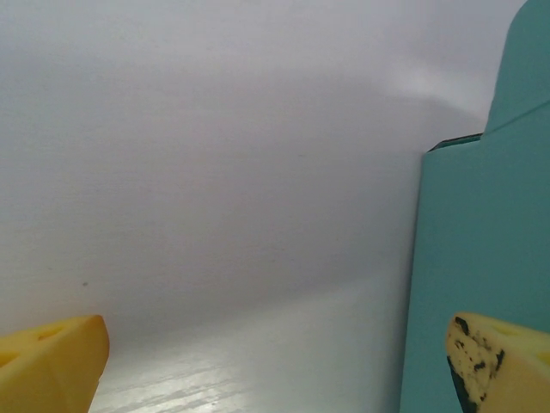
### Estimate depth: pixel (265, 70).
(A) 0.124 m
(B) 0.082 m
(A)

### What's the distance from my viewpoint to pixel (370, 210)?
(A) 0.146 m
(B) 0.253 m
(A)

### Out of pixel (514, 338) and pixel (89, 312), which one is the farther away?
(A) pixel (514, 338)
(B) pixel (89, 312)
(B)

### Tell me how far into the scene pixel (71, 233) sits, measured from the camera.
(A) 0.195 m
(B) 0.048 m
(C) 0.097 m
(C)

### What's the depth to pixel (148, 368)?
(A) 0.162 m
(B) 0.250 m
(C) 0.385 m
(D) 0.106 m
(D)

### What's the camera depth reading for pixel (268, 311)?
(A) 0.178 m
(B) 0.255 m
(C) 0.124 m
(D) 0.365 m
(C)

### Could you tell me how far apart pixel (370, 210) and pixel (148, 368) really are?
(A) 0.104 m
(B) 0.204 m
(A)

